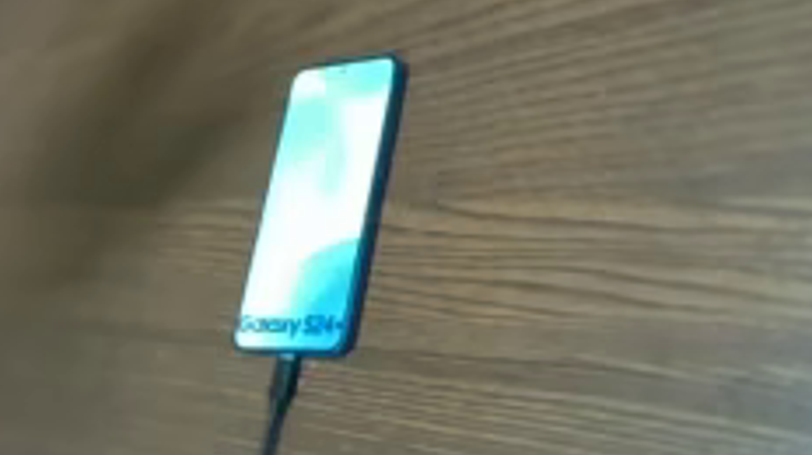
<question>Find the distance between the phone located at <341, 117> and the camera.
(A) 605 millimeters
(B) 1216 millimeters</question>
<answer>A</answer>
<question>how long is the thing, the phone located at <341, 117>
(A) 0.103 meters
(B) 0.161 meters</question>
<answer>B</answer>
